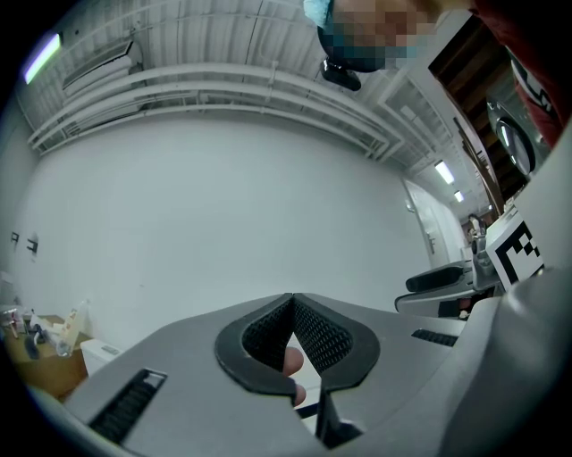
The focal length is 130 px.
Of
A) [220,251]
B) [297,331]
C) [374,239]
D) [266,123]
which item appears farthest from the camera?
[266,123]

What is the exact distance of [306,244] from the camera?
0.776 m

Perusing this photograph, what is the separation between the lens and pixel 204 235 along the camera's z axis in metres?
0.628

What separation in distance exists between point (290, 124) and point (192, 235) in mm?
1413

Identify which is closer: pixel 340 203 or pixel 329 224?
pixel 329 224

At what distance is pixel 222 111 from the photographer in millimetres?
1058

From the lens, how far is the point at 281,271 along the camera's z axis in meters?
0.672

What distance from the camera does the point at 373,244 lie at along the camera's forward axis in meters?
0.945

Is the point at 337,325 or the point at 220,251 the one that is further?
the point at 220,251

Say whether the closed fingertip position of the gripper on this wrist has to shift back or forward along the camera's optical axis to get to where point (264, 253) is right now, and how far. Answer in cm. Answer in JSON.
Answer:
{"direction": "forward", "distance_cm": 57.4}

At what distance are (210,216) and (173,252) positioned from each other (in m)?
0.265

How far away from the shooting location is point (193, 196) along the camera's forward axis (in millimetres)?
680

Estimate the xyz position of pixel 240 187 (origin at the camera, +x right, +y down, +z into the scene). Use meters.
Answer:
(-0.289, -0.244, 0.793)

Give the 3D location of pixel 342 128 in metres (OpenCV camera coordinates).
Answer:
(0.689, -1.246, 1.401)

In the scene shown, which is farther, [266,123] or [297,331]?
[266,123]

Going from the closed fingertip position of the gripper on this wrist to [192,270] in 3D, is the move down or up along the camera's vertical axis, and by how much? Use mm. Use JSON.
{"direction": "down", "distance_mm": 155}

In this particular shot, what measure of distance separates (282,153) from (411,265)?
1.586m

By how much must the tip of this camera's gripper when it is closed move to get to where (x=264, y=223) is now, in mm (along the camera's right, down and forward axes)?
(-135, -74, 640)

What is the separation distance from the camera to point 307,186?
953 mm

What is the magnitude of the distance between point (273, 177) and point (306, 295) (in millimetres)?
897

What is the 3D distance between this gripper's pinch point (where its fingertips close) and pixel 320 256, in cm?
69.7

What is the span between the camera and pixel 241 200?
762 millimetres

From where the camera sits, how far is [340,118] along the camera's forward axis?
108.8 centimetres

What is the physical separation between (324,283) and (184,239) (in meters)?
0.785

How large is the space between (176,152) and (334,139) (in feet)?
5.247

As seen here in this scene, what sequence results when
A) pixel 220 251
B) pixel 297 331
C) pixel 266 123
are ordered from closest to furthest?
pixel 297 331 → pixel 220 251 → pixel 266 123

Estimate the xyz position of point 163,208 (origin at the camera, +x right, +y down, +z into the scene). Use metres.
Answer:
(-0.702, -0.106, 0.599)
